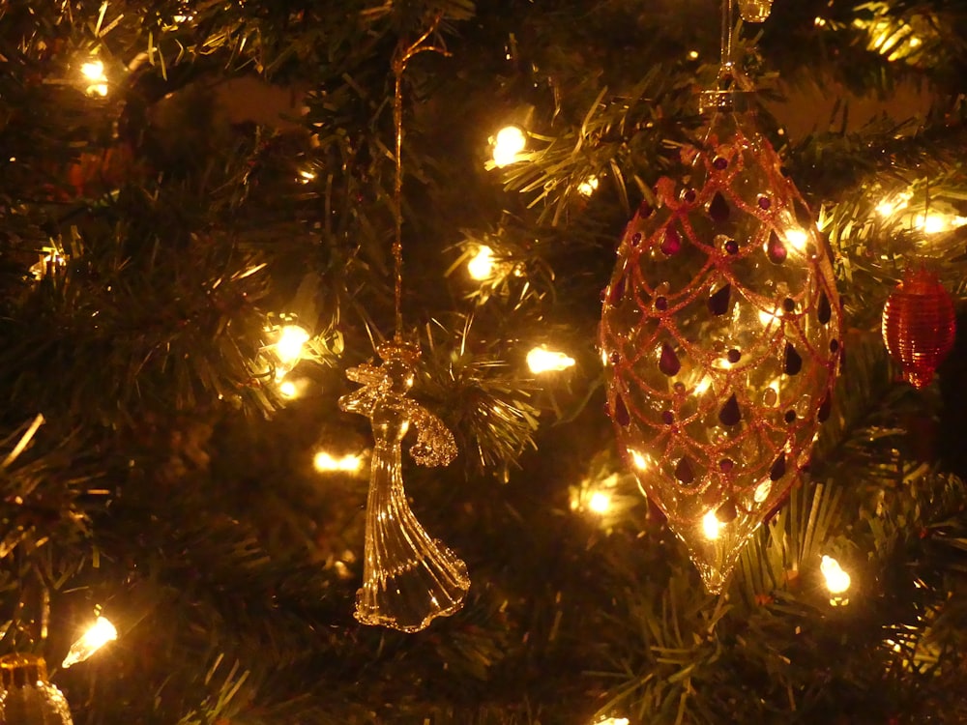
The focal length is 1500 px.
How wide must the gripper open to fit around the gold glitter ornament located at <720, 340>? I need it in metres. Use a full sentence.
To grasp the gold glitter ornament located at <720, 340>, the gripper must open about 0.070 m.
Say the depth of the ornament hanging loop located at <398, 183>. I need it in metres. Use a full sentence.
In this image, the depth of the ornament hanging loop located at <398, 183> is roughly 0.454 m.
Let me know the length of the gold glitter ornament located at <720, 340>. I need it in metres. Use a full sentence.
Based on the photo, the length of the gold glitter ornament located at <720, 340> is estimated at 0.151 m.
